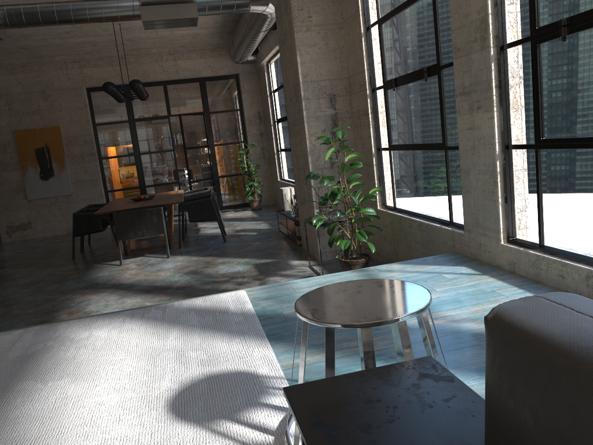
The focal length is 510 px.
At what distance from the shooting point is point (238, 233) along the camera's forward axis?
346 inches

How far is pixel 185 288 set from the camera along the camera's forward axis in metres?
5.68

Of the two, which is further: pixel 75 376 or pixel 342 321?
pixel 75 376

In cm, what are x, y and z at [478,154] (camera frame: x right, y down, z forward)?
(126, -47, 357)

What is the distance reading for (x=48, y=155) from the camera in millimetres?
11148

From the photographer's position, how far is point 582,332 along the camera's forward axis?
0.77m

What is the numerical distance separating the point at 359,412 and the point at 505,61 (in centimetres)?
279

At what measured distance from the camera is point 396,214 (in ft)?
16.9

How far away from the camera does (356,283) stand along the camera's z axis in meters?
1.87

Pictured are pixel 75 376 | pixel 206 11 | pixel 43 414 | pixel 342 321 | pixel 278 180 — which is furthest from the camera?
pixel 278 180

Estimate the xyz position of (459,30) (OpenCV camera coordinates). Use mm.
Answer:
(1131, -1331, 3562)

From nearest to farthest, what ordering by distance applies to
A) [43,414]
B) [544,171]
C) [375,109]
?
[43,414] < [544,171] < [375,109]

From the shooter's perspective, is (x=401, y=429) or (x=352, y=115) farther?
(x=352, y=115)

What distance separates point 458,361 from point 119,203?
7441 mm

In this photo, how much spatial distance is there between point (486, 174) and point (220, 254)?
14.9ft

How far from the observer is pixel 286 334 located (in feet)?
9.05

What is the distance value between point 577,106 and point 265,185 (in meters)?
9.84

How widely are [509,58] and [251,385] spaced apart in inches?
98.4

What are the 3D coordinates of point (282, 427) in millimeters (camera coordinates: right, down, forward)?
(-51, 741, 1859)

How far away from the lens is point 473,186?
12.1 feet

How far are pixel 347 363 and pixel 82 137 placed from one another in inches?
414

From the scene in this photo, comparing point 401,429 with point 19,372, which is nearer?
point 401,429

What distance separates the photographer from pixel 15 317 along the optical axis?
533 centimetres
